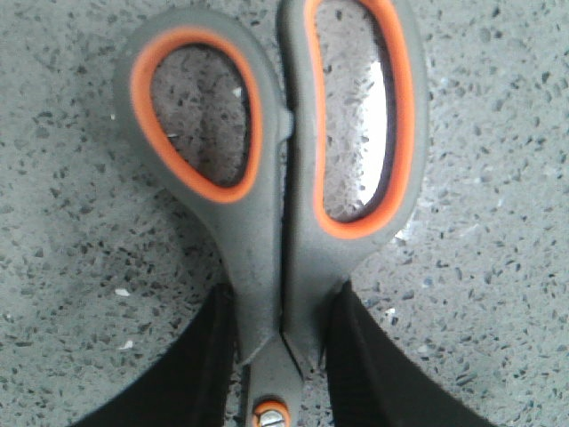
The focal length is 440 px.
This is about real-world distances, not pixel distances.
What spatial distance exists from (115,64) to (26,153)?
0.113ft

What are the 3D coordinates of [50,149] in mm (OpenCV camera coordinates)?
(-64, -13, 120)

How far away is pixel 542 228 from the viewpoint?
0.126 metres

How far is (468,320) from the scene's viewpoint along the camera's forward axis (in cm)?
12.9

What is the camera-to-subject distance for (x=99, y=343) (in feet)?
0.420

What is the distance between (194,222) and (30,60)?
6.0cm

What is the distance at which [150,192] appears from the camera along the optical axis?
12.2 centimetres

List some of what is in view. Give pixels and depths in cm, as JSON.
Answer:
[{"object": "scissors", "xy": [284, 177], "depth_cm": 11.9}]

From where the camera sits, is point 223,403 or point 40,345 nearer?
point 223,403

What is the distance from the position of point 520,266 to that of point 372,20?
0.081m

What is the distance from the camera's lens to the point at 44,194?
0.122m

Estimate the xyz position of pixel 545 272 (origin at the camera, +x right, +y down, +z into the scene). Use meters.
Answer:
(0.075, 0.022, 0.128)

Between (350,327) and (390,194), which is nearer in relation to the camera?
(350,327)

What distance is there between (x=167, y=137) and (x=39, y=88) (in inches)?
1.41

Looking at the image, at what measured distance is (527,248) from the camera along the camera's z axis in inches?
4.98

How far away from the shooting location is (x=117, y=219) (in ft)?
0.403

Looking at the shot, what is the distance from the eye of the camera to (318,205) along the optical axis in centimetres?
11.4
